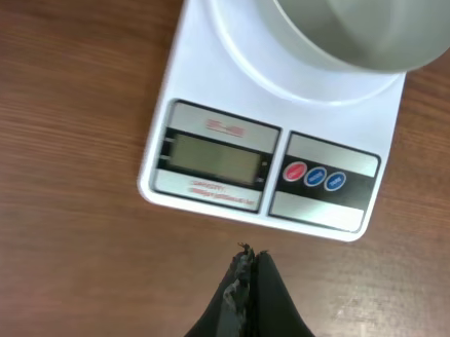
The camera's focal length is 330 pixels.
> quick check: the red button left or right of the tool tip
Right.
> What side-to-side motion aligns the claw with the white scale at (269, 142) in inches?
Right 0.3 inches.
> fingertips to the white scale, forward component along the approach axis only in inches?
~4.6 inches.
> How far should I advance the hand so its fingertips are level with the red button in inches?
~4.6 inches.
